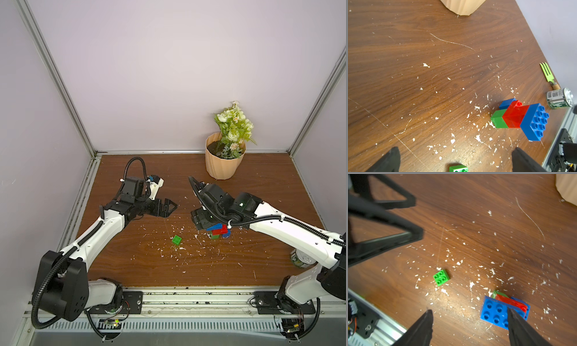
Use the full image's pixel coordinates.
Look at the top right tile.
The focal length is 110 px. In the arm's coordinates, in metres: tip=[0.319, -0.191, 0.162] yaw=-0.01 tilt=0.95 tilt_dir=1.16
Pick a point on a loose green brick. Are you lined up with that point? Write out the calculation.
Loose green brick: at (458, 171)
Going straight down, the gripper lands at: (418, 139)
Gap right in the picture ≈ 0.075 m
Gap up in the picture ≈ -0.052 m
Picture right, in the arm's axes = (cos(yaw), sin(yaw)) = (cos(-0.01), sin(-0.01)) = (1.000, -0.010)
Picture up, in the arm's axes = (-sin(yaw), cos(yaw)) = (0.010, 1.000)
Move = gap right * picture right + gap up * picture up = 0.075 * (1.000, -0.010) + (-0.052) * (0.010, 1.000) = (0.074, -0.053) m
New position = tip + move = (0.319, -0.191) + (0.074, -0.053) = (0.393, -0.244) m
Distance to move = sqrt(0.074^2 + (-0.053)^2) = 0.091 m
Lined up (within 0.02 m)? 0.091 >= 0.02, so no
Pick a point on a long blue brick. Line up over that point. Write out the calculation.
Long blue brick: at (535, 121)
Going straight down, the gripper lands at: (418, 139)
Gap right in the picture ≈ 0.179 m
Gap up in the picture ≈ 0.027 m
Picture right, in the arm's axes = (cos(yaw), sin(yaw)) = (cos(-0.01), sin(-0.01)) = (1.000, -0.010)
Picture up, in the arm's axes = (-sin(yaw), cos(yaw)) = (0.010, 1.000)
Move = gap right * picture right + gap up * picture up = 0.179 * (1.000, -0.010) + 0.027 * (0.010, 1.000) = (0.179, 0.025) m
New position = tip + move = (0.319, -0.191) + (0.179, 0.025) = (0.498, -0.166) m
Distance to move = sqrt(0.179^2 + 0.025^2) = 0.181 m
Already lined up (within 0.02 m)? 0.181 >= 0.02, so no
